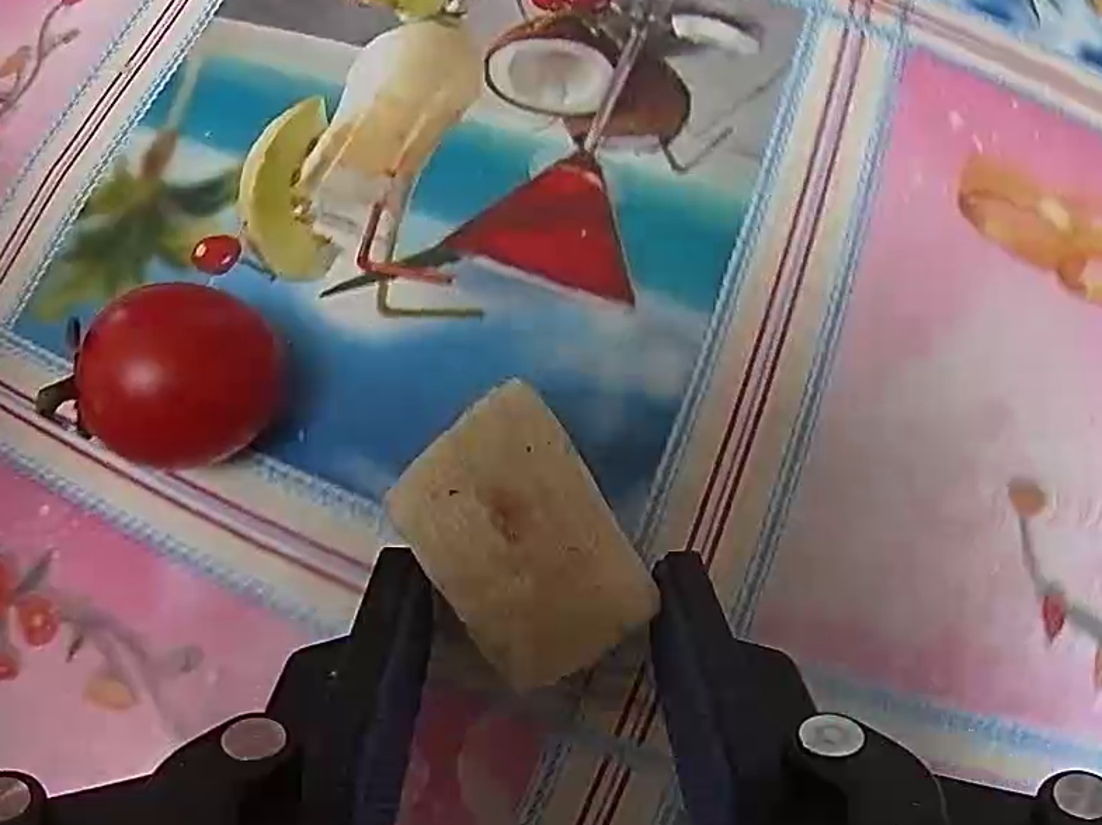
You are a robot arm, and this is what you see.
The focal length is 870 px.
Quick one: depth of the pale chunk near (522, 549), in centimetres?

10.4cm

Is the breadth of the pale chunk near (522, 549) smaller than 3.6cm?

yes

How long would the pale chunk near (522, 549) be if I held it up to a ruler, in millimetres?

35mm

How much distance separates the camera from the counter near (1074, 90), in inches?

6.5in

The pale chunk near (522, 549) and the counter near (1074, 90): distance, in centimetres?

16.5cm

